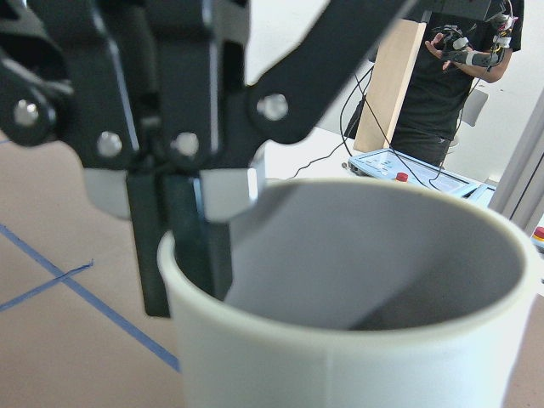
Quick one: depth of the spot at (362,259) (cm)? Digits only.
14.2
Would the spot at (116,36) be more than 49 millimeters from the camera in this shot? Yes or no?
yes
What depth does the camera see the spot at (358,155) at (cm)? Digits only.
113.7
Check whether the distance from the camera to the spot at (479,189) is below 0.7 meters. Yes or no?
no
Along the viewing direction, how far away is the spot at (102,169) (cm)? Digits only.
10.9
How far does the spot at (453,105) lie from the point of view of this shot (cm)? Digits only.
143.4
